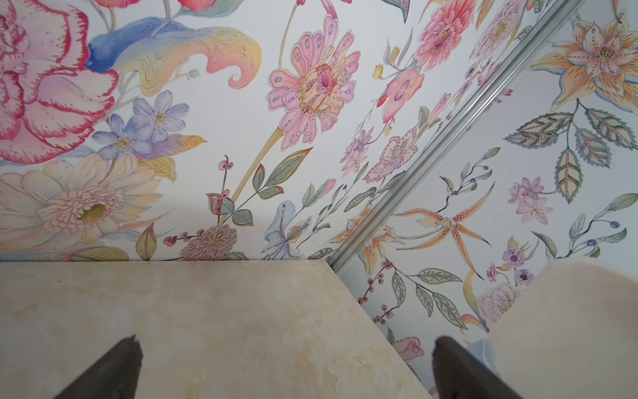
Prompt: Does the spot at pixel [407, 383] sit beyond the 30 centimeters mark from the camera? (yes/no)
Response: yes

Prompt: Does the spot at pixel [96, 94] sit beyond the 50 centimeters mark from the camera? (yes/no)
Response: no

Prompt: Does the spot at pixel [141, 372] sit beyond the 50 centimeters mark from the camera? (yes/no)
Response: no

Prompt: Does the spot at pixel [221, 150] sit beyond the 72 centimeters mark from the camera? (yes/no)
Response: no

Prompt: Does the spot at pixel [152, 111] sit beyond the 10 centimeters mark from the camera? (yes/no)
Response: yes

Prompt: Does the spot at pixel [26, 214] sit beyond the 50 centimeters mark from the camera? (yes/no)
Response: no

